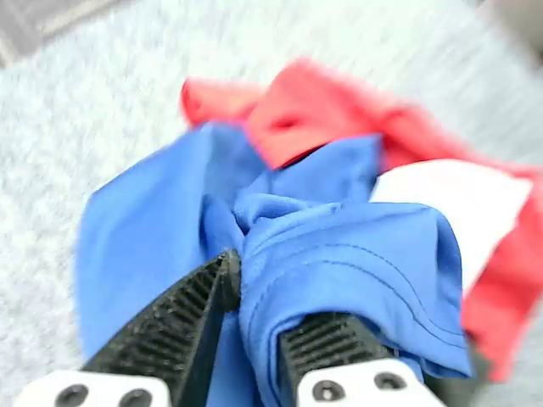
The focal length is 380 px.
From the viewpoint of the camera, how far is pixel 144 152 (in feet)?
1.02

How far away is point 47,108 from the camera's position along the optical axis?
32.1 centimetres

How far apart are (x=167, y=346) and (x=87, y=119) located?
27.8 centimetres

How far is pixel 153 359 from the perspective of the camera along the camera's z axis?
0.09 metres

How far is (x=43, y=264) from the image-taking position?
285 millimetres

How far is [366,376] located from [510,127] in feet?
1.09

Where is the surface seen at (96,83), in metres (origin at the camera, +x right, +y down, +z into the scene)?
(-0.140, -0.098, 0.328)

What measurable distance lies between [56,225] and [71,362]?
0.10m

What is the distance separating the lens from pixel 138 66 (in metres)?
0.33

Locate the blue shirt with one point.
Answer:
(357, 255)

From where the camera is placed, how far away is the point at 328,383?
0.241ft

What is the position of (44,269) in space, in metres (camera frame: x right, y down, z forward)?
(-0.160, 0.052, 0.285)

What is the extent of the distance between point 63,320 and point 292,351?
24.6 cm

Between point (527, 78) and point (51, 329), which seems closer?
point (51, 329)

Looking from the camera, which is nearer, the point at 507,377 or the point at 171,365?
the point at 171,365

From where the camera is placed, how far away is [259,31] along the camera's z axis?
1.141 ft

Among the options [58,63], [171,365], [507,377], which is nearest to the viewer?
[171,365]

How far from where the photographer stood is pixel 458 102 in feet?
1.09
